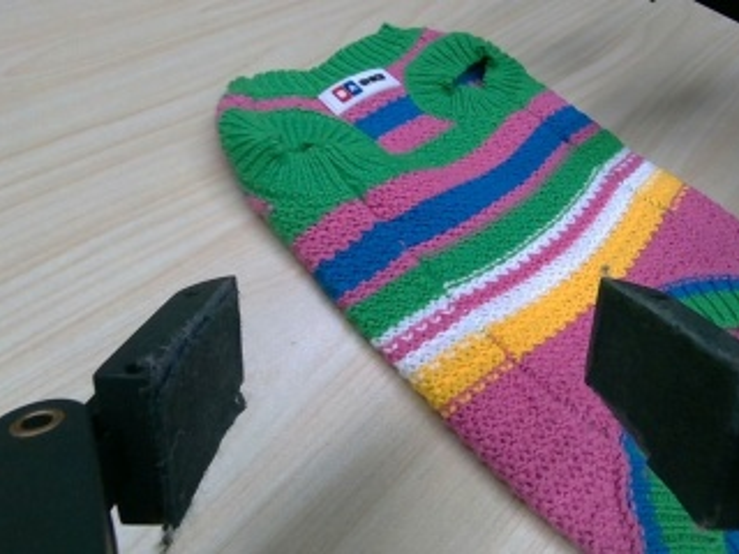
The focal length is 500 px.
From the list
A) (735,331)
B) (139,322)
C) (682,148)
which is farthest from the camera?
(682,148)

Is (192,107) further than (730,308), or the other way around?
(192,107)

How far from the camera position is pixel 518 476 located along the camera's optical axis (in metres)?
0.140

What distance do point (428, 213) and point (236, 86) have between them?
0.344 feet

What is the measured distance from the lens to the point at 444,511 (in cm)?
14.0

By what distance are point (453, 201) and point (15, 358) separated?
0.152 metres

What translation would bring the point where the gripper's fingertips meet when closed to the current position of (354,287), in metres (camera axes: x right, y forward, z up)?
(-0.015, 0.055, 0.004)

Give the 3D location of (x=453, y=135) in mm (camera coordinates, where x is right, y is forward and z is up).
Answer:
(38, 223, 63)

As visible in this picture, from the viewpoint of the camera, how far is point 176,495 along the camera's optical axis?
0.238ft

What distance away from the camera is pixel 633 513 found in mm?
137

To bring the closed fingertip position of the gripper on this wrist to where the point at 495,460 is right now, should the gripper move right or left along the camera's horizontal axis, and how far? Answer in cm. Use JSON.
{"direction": "right", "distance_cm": 2.6}

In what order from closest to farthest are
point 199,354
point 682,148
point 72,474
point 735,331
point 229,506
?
point 72,474 → point 199,354 → point 229,506 → point 735,331 → point 682,148

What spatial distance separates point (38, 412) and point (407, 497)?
102mm

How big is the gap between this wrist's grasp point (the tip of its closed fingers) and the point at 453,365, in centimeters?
4.9

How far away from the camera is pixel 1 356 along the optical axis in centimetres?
14.7

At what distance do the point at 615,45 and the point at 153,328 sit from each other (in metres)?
0.329

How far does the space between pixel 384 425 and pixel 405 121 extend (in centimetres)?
13.7

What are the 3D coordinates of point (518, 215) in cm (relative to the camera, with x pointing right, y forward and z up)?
(5.9, 19.7, 2.4)

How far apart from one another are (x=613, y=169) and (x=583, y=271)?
63 mm

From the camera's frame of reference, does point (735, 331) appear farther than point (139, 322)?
Yes

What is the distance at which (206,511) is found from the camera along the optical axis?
0.432 feet

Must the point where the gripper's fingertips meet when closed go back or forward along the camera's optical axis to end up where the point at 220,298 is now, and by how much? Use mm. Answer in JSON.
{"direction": "back", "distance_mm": 24}

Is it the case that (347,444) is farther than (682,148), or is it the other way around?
(682,148)

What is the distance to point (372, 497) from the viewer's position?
5.48 inches

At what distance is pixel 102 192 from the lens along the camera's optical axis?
18.7cm

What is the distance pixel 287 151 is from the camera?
187 millimetres

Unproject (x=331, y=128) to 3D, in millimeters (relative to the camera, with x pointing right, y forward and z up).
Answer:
(-16, 213, 63)
